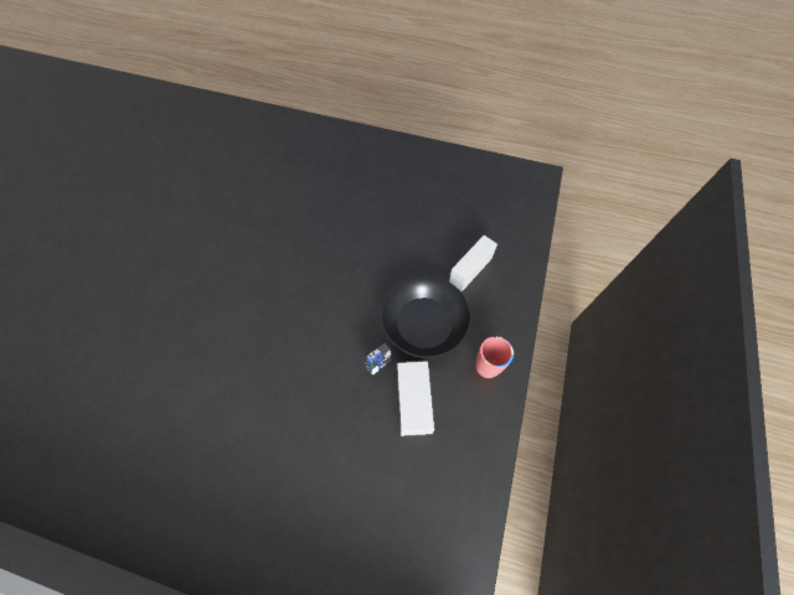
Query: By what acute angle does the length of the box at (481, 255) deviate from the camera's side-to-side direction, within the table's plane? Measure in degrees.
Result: 49
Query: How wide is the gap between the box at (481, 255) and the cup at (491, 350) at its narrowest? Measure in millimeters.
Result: 132
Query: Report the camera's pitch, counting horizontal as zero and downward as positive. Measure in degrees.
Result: 63
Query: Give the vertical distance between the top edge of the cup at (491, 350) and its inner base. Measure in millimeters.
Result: 77
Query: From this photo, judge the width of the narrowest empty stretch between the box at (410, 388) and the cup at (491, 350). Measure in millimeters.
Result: 86
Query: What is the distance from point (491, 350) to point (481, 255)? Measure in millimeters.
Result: 184
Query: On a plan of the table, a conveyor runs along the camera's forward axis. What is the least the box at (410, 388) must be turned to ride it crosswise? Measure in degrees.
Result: 87
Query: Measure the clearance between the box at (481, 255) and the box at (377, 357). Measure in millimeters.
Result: 197
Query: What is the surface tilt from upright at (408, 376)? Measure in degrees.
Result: 90
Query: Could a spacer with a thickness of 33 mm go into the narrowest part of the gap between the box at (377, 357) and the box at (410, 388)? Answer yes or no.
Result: no
